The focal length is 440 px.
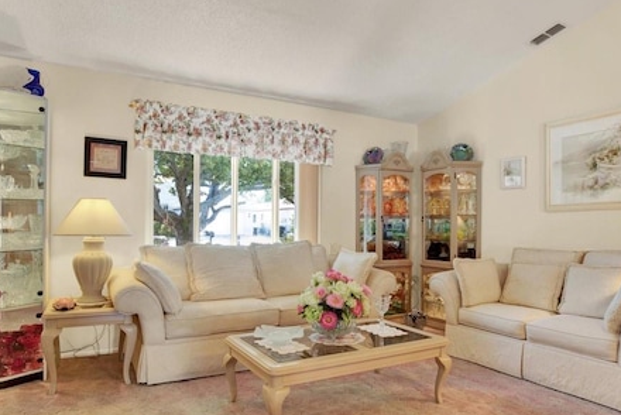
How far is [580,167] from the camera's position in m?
3.82

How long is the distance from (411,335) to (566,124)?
8.21 feet

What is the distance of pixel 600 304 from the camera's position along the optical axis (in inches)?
122

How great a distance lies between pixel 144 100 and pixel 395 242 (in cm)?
302

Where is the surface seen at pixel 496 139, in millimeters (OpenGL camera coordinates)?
(1912, 701, -4536)

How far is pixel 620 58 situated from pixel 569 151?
0.81 m

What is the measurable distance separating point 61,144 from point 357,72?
2.66 metres

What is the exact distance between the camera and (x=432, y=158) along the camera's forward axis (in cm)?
489

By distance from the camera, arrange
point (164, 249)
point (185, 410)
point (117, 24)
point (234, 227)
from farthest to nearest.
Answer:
point (234, 227), point (164, 249), point (117, 24), point (185, 410)

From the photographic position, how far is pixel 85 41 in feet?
10.9

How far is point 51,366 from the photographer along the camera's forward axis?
2.84 meters

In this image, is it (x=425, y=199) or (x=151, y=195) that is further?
(x=425, y=199)

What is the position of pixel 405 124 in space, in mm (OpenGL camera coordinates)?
(1174, 1012, -5421)

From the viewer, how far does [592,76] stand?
12.3ft

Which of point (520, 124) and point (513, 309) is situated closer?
point (513, 309)

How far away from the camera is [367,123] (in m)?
5.18

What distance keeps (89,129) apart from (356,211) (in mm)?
2831

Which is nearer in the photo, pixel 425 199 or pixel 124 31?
pixel 124 31

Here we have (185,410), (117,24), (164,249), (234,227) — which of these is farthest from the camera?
(234,227)

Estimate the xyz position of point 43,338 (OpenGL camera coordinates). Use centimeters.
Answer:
(-176, -86, -286)

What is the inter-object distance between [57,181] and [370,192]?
311cm

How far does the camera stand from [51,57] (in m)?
3.48

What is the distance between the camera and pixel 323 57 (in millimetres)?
3821
